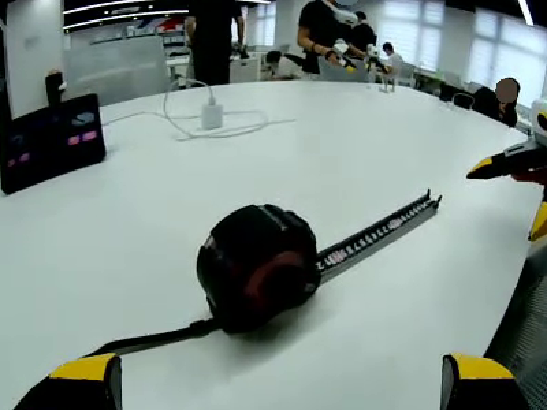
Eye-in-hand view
Tell which is farther away: point [461, 34] or point [207, 261]. Point [461, 34].
Estimate the camera's range to point [260, 402]. Answer in m. About 0.157 meters.
Is it the case that point [406, 22] lies farther from the camera than point [230, 129]? yes
If I'm looking through this camera, how far away is point [151, 242]? Answer in m. It's roughly 0.293 meters from the lens.
Find the distance between point [110, 321] and the camera. Answer in m. Roughly 0.202 meters from the viewpoint.
Can you estimate how far point [406, 22] is from point [260, 402]? Answer in m. Around 6.718 meters, point to point.
Not the pixel distance, the real one: how far is point [230, 129] from point [151, 242]? Answer in m. 0.396 meters
what's the real distance point [110, 321] to point [207, 261]
Answer in m. That's roughly 0.116 meters.
